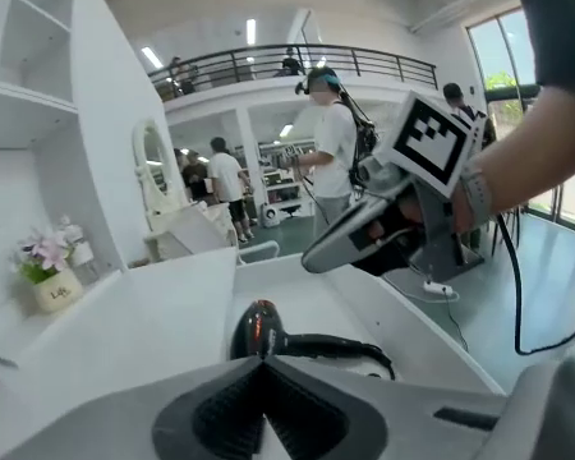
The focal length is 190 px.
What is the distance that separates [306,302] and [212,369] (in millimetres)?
400

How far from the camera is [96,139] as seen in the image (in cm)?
67.9

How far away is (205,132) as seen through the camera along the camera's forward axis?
374.0 cm

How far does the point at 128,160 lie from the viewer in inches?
38.53

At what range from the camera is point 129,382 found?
4.82 inches

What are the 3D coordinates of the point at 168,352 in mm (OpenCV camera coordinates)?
(-139, 142, 171)

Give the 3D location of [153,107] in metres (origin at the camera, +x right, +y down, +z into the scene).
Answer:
(-1.239, -1.258, 1.511)

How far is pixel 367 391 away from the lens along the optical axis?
0.189 feet

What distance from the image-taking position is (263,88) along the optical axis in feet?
11.165

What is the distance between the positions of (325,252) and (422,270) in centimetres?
9.9

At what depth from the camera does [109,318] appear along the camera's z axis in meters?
0.235

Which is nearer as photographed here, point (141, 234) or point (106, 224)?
point (106, 224)

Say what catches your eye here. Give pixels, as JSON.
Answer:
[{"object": "dryer", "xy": [262, 330]}]

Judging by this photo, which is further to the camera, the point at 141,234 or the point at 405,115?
the point at 141,234

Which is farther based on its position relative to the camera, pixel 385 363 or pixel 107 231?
pixel 107 231

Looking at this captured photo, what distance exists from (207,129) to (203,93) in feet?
2.425

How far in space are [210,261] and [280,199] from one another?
12.446 feet

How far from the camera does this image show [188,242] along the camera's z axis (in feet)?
2.020
